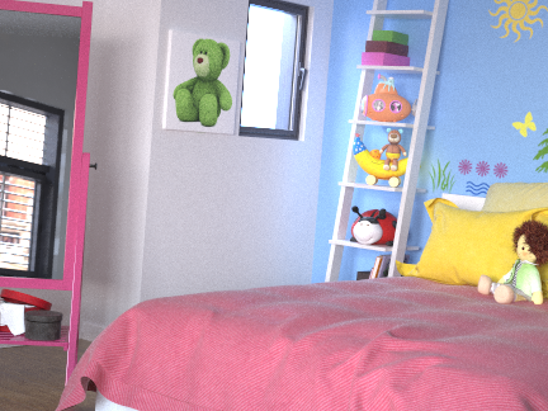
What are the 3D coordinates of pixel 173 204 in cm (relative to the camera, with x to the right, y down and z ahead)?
(-46, 0, 514)

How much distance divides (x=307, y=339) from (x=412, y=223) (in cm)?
231

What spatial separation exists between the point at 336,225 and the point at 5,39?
6.16 feet

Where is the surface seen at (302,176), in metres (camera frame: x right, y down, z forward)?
(0.15, -0.15, 5.82)

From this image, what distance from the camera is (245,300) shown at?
149 inches

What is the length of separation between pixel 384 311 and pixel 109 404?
969mm

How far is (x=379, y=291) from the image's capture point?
4.25 meters

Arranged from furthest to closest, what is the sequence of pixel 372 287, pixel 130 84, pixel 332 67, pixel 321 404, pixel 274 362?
pixel 332 67 > pixel 130 84 > pixel 372 287 > pixel 274 362 > pixel 321 404

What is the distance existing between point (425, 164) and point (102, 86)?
5.24 ft

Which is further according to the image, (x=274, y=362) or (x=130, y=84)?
(x=130, y=84)

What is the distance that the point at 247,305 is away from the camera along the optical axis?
12.3 ft

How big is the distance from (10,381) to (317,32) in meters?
2.46

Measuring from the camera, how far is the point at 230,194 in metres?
5.42

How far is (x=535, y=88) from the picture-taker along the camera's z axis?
201 inches

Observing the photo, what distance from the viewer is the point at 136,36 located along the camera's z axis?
16.6 feet

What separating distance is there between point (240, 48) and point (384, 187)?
956 mm

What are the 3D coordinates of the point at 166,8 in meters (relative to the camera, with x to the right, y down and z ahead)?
(-0.47, -0.87, 5.00)

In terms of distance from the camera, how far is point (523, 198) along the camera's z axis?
4.80 meters

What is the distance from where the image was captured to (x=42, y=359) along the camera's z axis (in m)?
4.78

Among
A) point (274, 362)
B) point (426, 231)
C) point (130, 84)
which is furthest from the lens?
point (426, 231)

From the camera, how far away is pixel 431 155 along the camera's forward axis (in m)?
5.46

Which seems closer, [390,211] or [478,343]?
[478,343]
